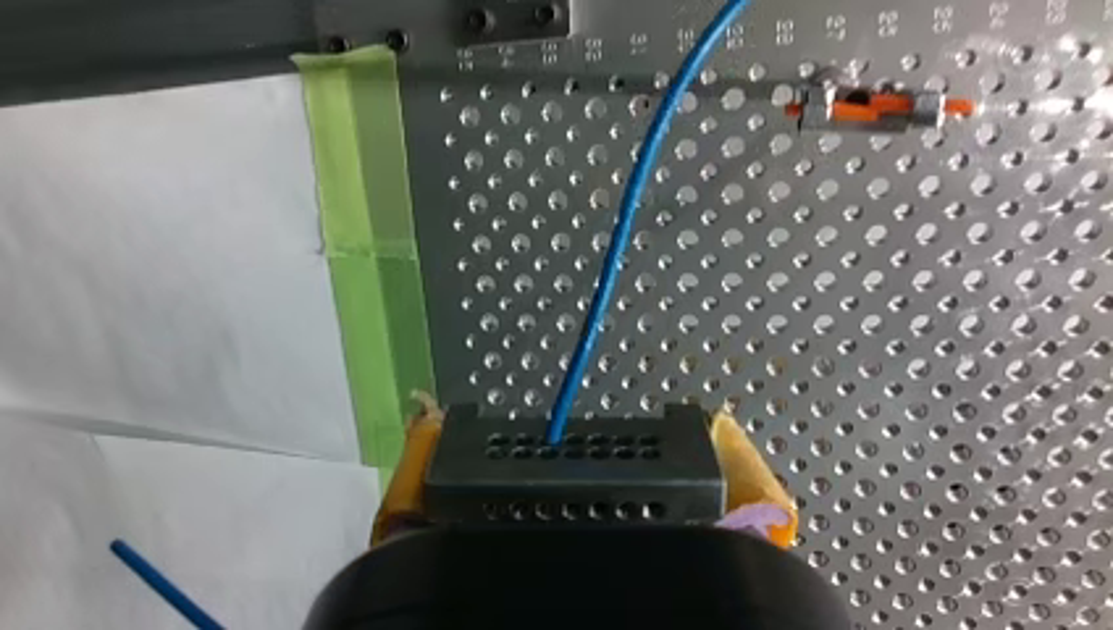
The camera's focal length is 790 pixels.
In a NumPy image array indexed as img[row, col] with row 0 at the top, is the row index of the dark connector smaller than that of the green tape? No
Working right-to-left across the frame, which of the green tape and the dark connector gets handled last, the green tape or the dark connector? The green tape
If the green tape were shoved to the right across the picture, would it head toward the middle or the edge? The middle
Is `depth(the green tape) - depth(the dark connector)` negative or positive? Positive
Which is safer from a crop that removes the bottom part of the photo, the dark connector or the green tape? The green tape
Considering only the green tape and the dark connector, is the green tape in the foreground or the background? The background
